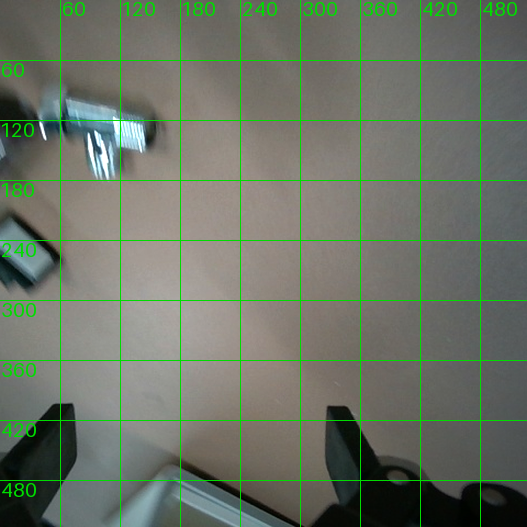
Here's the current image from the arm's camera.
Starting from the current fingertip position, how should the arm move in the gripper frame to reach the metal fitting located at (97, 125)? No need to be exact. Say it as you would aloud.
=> six centimetres left; thirteen centimetres up; seven centimetres forward
